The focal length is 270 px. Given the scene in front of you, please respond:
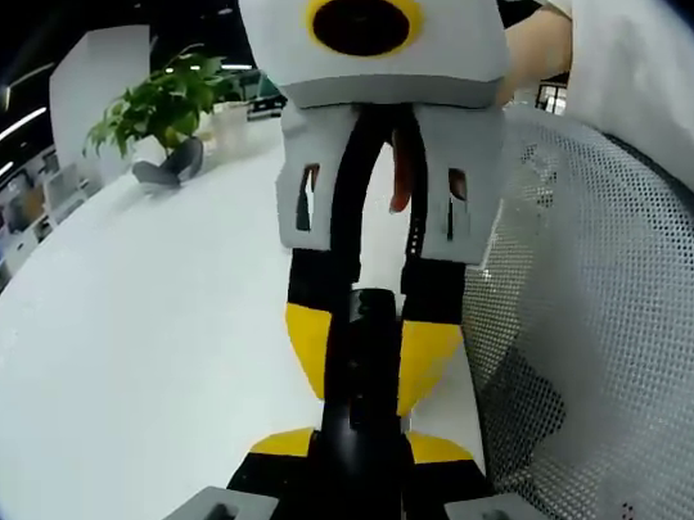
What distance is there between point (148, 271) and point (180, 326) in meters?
0.118

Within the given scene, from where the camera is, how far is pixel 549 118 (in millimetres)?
160

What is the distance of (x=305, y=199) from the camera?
111 mm

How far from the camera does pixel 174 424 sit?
0.117 metres

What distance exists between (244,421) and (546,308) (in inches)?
7.90

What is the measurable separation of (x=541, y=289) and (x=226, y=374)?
21.6 cm

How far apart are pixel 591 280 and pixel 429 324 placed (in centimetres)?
11.5

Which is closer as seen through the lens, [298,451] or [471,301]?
[298,451]

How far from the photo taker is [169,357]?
15.7cm

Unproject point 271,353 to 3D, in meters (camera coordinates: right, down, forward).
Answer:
(-0.049, 0.058, 0.161)

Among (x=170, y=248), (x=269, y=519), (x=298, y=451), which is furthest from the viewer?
(x=170, y=248)

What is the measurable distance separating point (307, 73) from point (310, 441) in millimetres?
133

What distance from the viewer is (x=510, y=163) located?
19.6 centimetres

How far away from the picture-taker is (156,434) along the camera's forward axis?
109 millimetres

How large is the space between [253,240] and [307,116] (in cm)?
19.2

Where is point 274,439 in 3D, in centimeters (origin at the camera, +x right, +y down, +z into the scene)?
(-2.8, 6.5, 8.1)

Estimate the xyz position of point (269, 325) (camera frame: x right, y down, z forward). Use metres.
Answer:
(-0.055, 0.044, 0.180)

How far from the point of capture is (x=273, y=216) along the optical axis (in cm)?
31.5

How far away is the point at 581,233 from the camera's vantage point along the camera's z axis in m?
0.125

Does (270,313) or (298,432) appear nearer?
(298,432)

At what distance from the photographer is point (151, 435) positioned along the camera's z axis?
10.8cm

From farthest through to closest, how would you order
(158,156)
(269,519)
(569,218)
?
(158,156)
(569,218)
(269,519)

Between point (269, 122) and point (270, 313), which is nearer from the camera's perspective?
point (270, 313)
